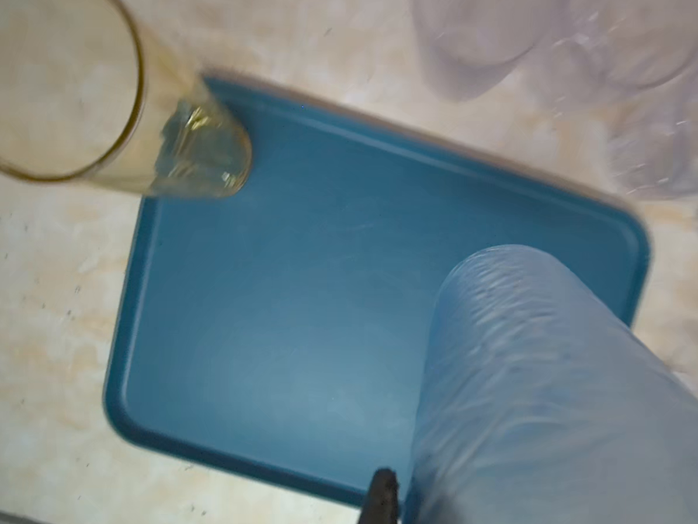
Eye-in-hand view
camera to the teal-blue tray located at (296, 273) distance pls 31.6 centimeters
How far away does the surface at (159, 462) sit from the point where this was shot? 34.1 centimeters
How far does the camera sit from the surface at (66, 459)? 35.0 centimeters
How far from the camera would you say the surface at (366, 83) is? 30.7 centimeters
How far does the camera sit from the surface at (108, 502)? 34.8 centimeters
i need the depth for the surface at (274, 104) 31.0 centimeters
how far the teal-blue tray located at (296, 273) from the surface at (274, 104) 11.9 centimeters
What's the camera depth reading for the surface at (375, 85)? 30.6 centimeters
